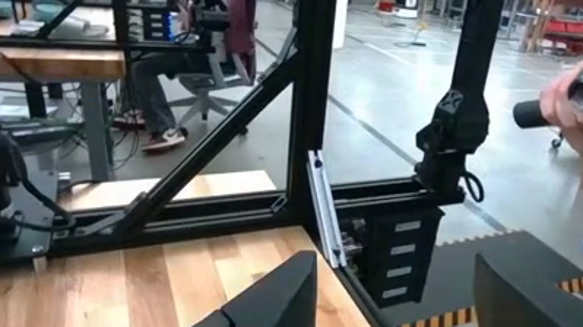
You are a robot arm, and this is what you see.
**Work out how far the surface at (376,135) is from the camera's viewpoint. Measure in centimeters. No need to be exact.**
352 cm.

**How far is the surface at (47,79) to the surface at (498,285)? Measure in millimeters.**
1643 mm.

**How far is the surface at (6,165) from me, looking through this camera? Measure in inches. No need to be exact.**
21 in.

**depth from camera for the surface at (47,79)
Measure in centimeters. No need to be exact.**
152 cm.

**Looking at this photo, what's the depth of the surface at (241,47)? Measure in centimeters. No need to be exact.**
293 cm.

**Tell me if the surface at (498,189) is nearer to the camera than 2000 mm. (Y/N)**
N.

